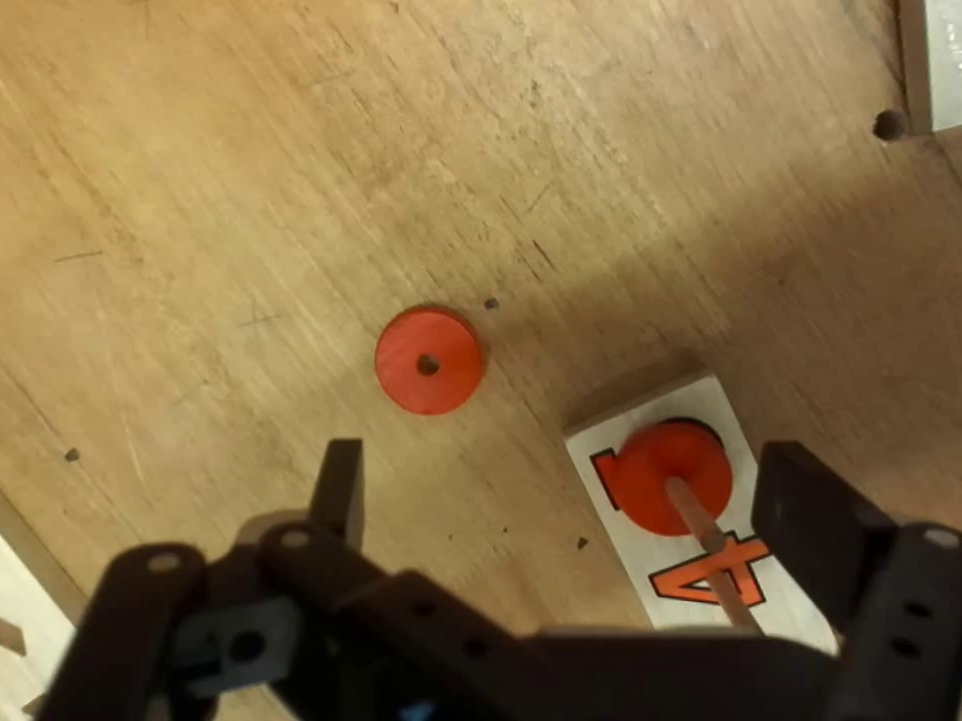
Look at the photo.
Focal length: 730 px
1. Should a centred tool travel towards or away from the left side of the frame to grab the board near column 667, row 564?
away from
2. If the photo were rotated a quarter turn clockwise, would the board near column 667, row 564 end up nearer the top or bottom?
bottom
